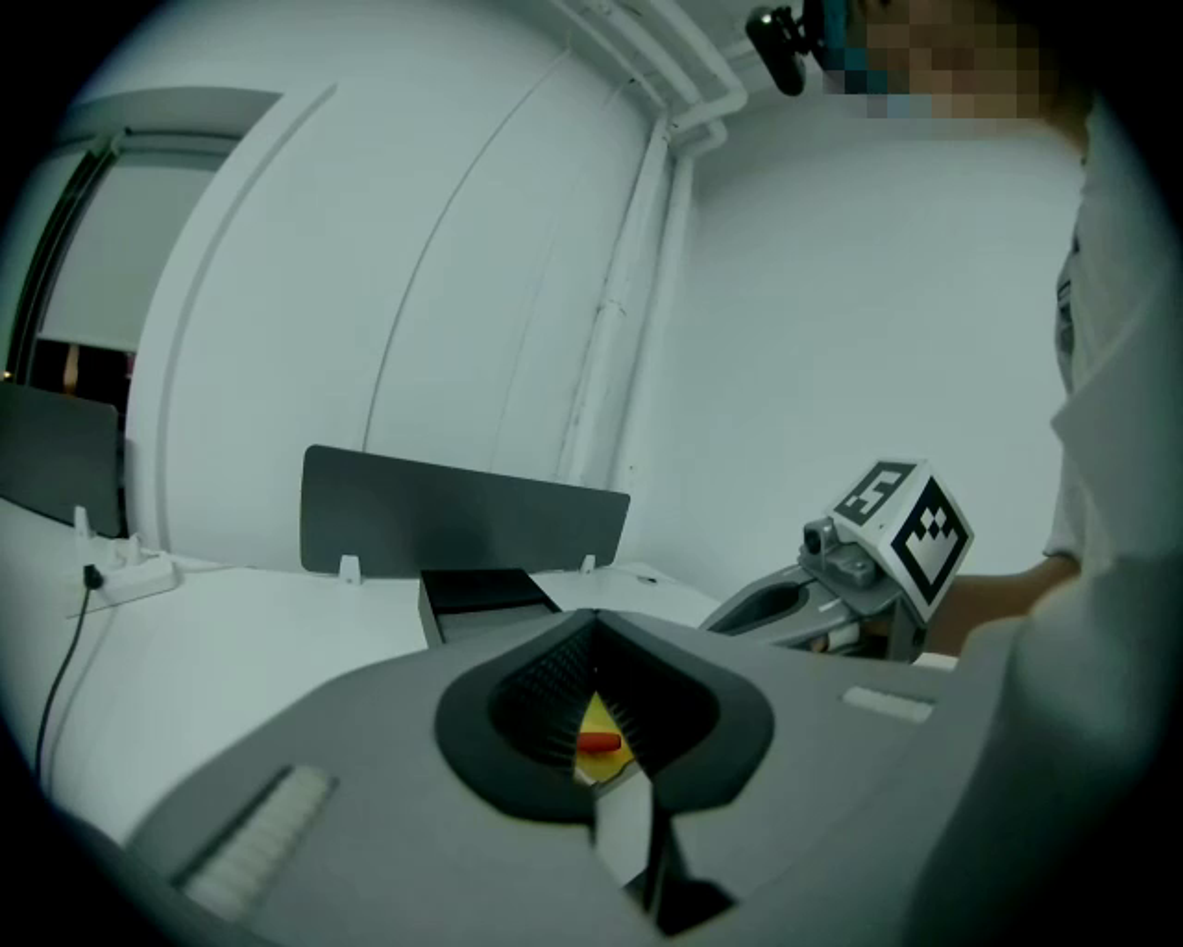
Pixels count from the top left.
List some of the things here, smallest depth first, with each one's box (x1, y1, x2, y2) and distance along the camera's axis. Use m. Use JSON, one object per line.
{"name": "dark gray desk divider", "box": [301, 446, 630, 577], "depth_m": 0.467}
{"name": "white pipe", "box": [558, 115, 669, 485], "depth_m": 0.760}
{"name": "white pipe", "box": [612, 157, 697, 492], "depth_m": 0.914}

